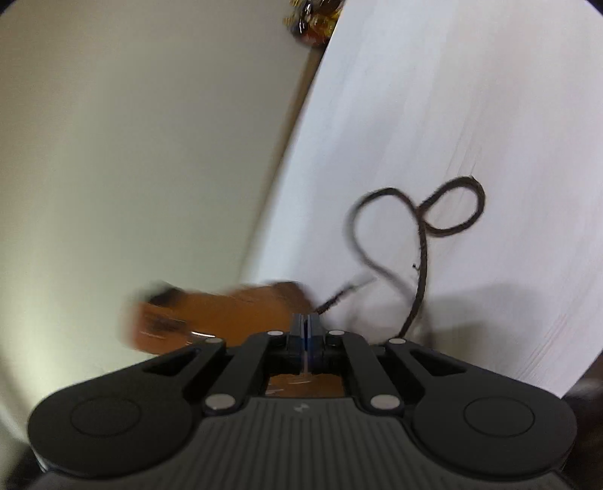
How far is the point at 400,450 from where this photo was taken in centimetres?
4.6

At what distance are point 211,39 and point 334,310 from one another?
1603mm

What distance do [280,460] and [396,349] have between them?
0.045 meters

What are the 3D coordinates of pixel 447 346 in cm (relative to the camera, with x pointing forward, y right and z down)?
(15.9, 9.5, 5.9)

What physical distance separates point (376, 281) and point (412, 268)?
0.127 feet

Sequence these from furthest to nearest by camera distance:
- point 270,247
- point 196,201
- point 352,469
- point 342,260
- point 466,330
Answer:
point 196,201
point 270,247
point 342,260
point 466,330
point 352,469

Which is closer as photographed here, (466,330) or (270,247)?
(466,330)

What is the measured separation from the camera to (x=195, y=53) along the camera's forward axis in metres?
1.133

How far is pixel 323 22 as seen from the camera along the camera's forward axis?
111.8 centimetres

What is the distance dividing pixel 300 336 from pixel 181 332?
142 mm

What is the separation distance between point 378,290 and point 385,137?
0.130m

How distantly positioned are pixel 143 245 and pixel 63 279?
670 mm

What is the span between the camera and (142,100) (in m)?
1.143

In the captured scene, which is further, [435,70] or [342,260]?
[342,260]

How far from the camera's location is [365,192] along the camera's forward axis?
23.9cm

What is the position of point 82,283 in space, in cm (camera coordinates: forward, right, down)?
(143.9, -148.6, 17.4)

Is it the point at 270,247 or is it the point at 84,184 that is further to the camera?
the point at 84,184

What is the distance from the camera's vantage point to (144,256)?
1.600 meters

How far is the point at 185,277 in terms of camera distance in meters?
1.831

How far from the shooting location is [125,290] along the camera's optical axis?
64.38 inches

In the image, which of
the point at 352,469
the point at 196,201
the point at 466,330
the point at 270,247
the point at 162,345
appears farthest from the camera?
the point at 196,201

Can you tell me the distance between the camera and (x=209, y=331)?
0.215 metres

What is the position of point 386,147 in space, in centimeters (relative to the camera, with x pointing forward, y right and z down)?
(21.6, 7.0, -9.2)
